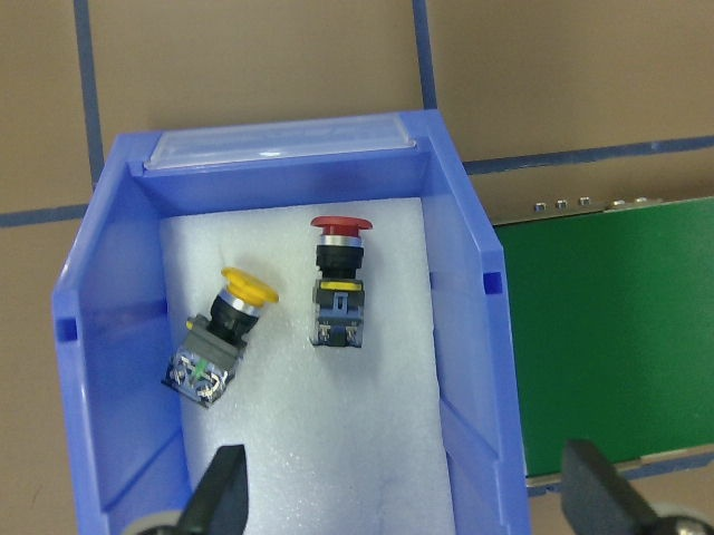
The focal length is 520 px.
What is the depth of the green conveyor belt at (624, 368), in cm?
30.9
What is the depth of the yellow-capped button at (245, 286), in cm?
30.8
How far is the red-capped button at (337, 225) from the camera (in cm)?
32.1
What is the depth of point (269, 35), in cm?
36.3
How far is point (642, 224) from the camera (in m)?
0.309
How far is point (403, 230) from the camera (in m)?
0.340
